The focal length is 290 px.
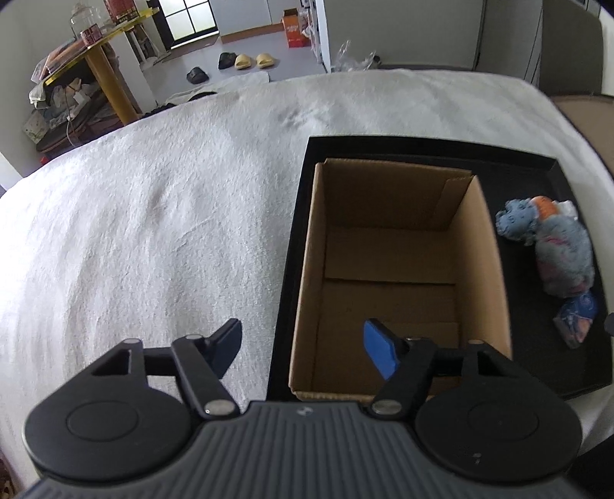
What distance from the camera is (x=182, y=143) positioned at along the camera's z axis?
486 mm

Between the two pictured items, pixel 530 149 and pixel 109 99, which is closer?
pixel 530 149

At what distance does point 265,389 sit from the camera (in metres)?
0.251

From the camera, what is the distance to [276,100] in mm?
506

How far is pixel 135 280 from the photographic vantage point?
0.342m

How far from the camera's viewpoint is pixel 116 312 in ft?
1.052

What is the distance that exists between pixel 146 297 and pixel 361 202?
0.286 meters

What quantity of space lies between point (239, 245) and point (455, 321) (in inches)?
10.07

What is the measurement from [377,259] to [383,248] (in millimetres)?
15

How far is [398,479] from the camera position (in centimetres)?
3.8

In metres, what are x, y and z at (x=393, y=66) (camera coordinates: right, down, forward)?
(0.487, -1.017, 1.236)

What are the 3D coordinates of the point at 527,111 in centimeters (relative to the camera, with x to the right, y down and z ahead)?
(48.2, -30.9, 40.9)

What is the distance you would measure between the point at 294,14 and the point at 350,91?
1624mm

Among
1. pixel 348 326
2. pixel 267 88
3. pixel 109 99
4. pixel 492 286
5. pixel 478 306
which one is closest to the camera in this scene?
pixel 492 286

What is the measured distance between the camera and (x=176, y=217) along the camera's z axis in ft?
1.269

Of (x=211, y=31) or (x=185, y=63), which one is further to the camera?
(x=211, y=31)

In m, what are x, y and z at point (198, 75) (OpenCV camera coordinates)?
(-0.686, -1.190, 1.517)

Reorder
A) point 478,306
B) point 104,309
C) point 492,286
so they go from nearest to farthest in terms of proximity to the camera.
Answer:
1. point 492,286
2. point 478,306
3. point 104,309

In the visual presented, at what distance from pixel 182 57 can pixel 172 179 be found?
243.2 centimetres

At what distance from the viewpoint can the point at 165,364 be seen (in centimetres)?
8.6

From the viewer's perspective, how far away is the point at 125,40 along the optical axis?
1.007 m

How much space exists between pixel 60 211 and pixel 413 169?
2.237ft
